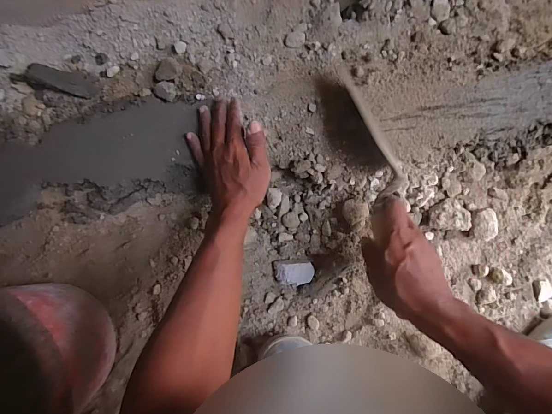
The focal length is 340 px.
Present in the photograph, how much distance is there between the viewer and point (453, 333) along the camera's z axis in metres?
0.299

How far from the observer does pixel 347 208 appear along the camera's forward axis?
45.8 cm

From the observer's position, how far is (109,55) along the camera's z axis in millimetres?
495

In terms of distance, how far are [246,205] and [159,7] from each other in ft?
0.995

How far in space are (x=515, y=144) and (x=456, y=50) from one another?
15.0 centimetres

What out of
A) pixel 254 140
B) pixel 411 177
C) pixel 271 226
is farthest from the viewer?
pixel 271 226

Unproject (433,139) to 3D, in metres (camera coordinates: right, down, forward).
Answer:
(0.209, -0.090, 0.453)

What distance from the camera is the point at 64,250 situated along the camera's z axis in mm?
522

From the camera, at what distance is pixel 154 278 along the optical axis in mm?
525

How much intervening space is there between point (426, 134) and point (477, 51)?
0.133 m

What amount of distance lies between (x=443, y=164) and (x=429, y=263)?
6.85 inches

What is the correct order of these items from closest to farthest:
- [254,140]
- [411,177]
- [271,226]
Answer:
[254,140], [411,177], [271,226]

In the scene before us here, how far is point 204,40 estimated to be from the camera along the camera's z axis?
0.491 metres

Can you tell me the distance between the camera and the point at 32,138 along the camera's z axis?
0.511 m

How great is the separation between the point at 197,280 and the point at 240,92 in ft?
0.901

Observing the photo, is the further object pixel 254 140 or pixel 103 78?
pixel 103 78

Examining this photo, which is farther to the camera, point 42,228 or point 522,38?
point 42,228

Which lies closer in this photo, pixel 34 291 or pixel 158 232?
pixel 34 291

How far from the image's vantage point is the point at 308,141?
46.4cm

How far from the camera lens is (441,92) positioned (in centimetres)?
45.5

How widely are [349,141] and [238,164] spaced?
0.507 ft

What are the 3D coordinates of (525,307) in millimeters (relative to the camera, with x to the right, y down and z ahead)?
(344, 138, 469)

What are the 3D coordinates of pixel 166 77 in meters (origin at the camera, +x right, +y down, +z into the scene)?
(-0.156, -0.184, 0.484)
